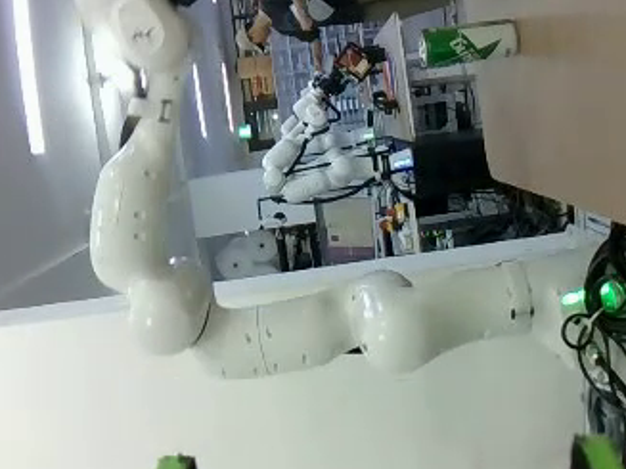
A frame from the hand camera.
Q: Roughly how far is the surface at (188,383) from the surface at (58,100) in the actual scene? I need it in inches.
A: Approximately 100.4 inches
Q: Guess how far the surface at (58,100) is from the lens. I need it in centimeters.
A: Approximately 401.5 centimeters
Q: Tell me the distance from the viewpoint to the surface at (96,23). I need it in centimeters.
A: Approximately 89.7 centimeters
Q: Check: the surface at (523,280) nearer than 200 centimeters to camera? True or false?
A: True
